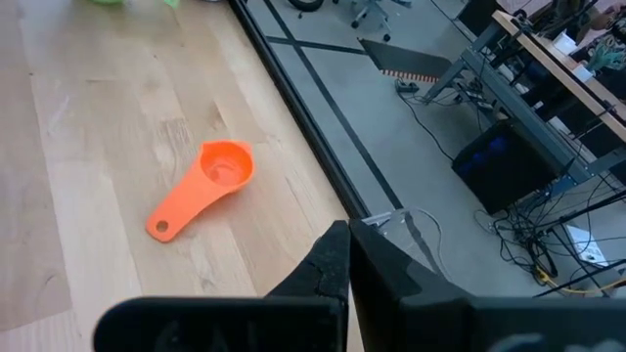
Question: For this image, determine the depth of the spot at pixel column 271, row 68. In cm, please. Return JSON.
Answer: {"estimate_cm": 51.1}

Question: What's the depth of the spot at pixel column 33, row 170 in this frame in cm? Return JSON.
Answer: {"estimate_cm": 27.9}

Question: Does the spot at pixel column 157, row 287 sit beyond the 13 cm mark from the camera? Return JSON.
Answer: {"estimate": true}

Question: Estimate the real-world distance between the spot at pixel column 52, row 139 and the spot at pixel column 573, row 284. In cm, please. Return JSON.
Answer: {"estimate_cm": 283.3}

